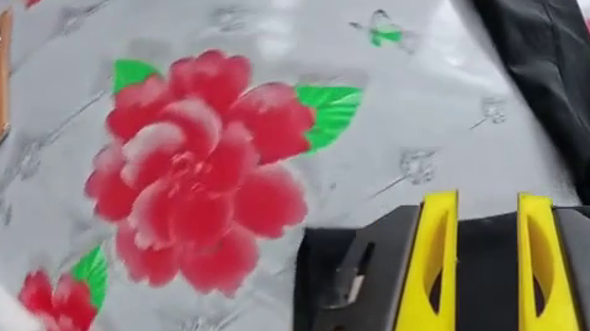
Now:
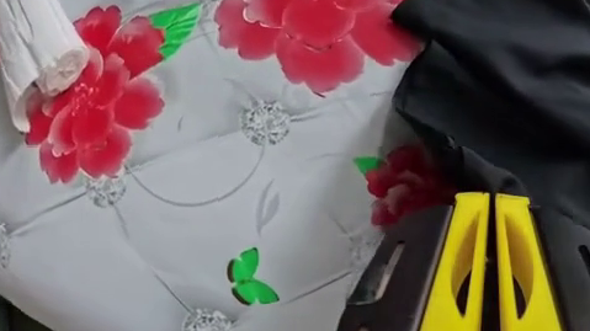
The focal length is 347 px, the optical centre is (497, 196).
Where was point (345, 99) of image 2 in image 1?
[253, 290]
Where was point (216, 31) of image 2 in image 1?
[123, 268]
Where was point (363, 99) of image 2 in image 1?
[270, 282]
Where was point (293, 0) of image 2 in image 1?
[172, 207]
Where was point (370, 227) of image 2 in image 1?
out of view
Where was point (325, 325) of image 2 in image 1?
out of view
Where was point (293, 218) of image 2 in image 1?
out of view
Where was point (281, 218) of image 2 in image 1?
out of view
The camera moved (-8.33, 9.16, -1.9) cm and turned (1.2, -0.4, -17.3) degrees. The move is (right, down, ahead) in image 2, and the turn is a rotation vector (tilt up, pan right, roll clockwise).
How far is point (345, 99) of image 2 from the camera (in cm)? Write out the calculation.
In image 1: (253, 290)
Lens distortion: too large to triangulate
Estimated depth ≈ 24.2 cm
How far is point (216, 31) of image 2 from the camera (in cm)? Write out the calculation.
In image 1: (123, 268)
Lens distortion: too large to triangulate
Estimated depth ≈ 18.7 cm
